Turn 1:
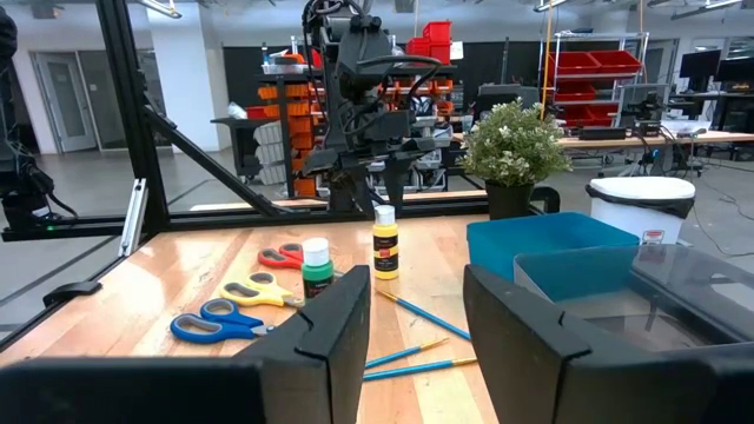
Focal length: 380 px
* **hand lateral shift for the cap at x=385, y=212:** 3 millimeters to the left
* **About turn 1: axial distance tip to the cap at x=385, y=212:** 371 millimeters
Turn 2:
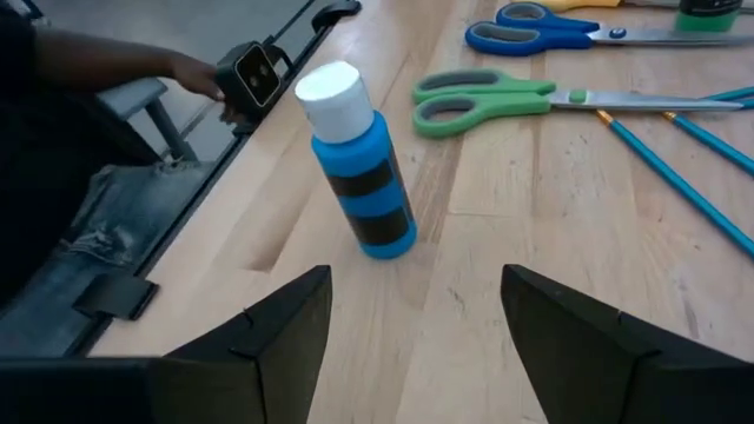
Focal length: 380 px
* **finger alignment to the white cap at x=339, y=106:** 26 millimeters to the left, 43 millimeters up
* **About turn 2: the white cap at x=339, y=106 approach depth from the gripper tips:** 55 millimeters
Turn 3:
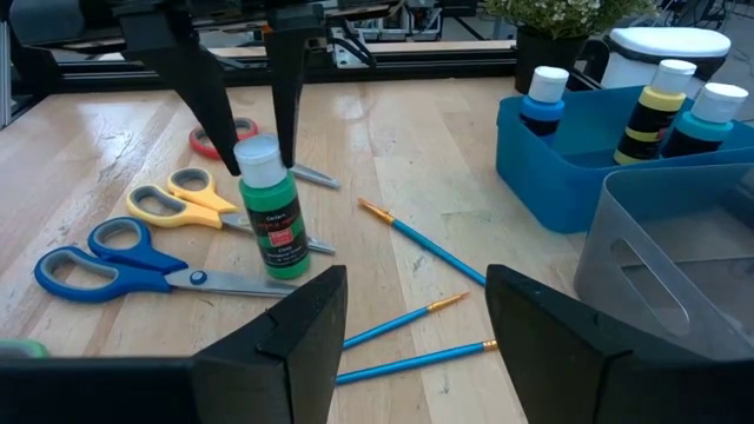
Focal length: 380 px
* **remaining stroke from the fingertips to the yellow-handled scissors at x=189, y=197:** 214 millimeters
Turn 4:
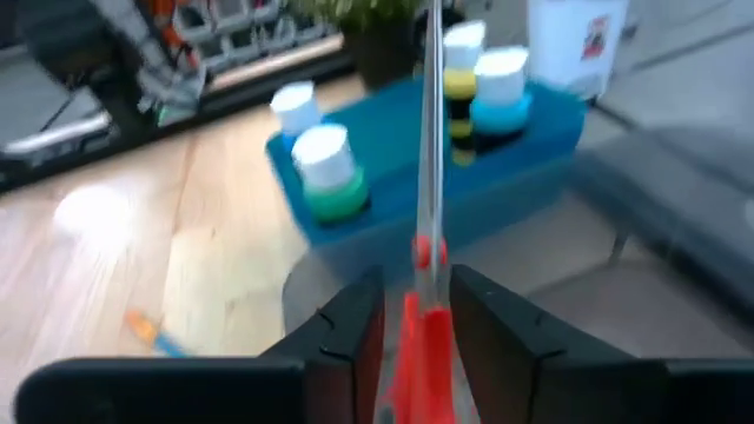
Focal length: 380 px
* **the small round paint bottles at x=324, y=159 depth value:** 178 millimeters
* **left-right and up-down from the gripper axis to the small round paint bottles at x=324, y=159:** 36 millimeters to the left, 17 millimeters up
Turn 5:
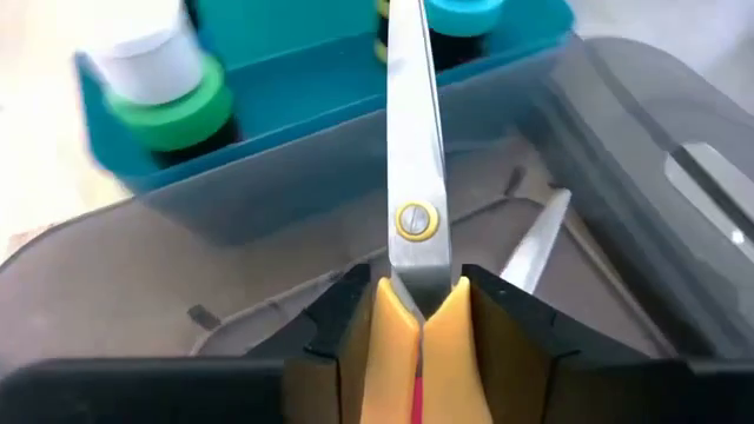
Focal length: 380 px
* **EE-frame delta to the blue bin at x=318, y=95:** 43 millimeters to the left, 44 millimeters up, 114 millimeters forward
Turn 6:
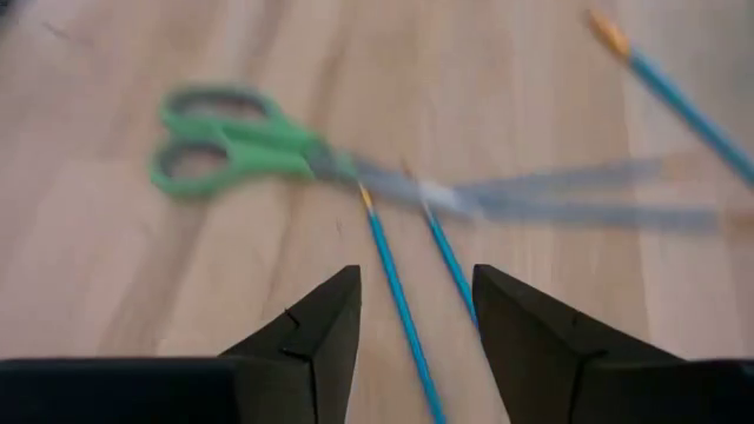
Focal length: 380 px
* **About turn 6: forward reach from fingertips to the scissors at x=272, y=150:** 117 millimeters
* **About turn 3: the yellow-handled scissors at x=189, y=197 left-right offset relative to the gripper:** 174 millimeters to the left
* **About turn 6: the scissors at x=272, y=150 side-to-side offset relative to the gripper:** 70 millimeters to the left
